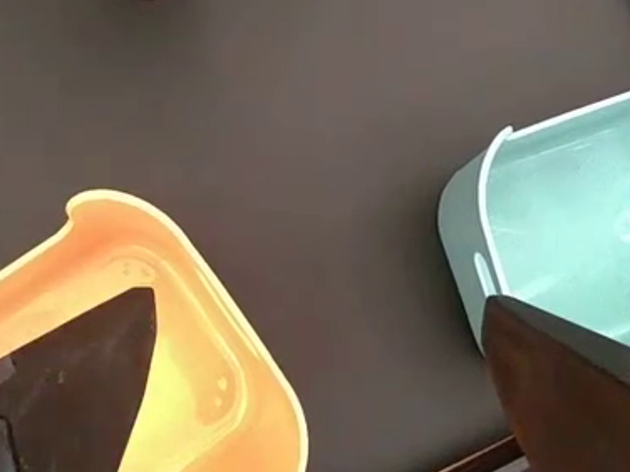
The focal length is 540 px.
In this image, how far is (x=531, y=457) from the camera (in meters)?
0.09

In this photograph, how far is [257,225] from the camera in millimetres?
288

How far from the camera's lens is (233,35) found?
0.29 m

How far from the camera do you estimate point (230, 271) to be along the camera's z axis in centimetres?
28.5

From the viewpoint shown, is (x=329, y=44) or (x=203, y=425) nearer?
(x=203, y=425)

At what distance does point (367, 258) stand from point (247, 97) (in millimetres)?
109

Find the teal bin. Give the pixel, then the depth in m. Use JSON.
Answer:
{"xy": [622, 241], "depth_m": 0.325}

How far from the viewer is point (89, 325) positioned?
8.2 cm

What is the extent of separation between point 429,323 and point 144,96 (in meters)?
0.20

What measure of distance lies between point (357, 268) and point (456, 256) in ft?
0.17

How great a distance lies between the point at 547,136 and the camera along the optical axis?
0.28m

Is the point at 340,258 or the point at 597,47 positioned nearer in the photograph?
the point at 340,258

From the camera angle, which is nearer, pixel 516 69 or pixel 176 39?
pixel 176 39

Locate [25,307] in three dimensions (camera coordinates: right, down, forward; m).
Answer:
(-0.144, 0.035, 0.259)

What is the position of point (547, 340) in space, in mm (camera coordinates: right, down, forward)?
(36, 16, 89)

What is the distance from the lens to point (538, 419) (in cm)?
9.2

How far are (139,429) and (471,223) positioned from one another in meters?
0.19

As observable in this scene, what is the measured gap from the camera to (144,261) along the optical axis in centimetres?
27.3
